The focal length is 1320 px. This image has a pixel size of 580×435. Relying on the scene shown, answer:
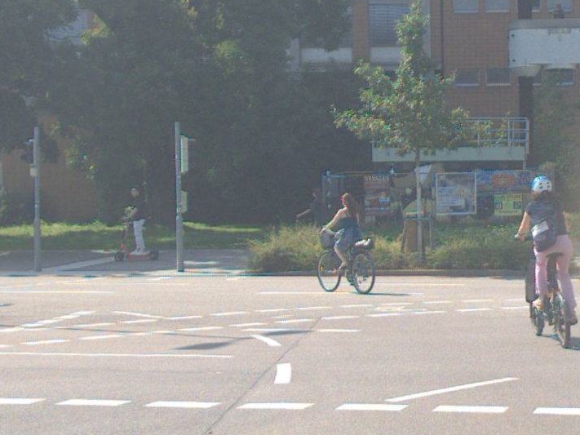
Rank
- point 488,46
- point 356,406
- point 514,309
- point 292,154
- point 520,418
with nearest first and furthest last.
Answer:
point 520,418 → point 356,406 → point 514,309 → point 292,154 → point 488,46

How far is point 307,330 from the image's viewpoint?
51.1 ft

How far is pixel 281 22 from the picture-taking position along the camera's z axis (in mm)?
43747

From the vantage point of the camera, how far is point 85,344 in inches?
569

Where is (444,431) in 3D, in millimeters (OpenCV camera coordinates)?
(935, 1237, 7966)

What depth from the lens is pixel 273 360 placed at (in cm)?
1226

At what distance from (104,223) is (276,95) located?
37.4 feet

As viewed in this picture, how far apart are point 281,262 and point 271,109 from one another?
39.7 ft

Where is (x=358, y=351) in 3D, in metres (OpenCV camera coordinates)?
(0.65, 1.22, 12.65)

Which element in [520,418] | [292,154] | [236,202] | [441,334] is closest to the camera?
[520,418]

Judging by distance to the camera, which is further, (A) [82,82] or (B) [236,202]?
(B) [236,202]

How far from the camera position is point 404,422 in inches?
329

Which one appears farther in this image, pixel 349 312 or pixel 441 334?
pixel 349 312

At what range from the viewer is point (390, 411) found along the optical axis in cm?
876

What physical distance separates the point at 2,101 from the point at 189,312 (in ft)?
80.2

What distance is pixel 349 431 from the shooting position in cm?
810

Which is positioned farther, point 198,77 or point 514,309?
point 198,77

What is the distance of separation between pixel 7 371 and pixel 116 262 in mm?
23695

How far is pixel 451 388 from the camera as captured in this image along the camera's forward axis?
32.2 feet

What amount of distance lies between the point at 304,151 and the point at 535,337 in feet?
115

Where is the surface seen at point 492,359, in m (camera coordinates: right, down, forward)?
(1.78, 1.20, 11.58)

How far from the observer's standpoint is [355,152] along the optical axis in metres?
49.1

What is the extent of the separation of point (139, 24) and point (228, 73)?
336cm
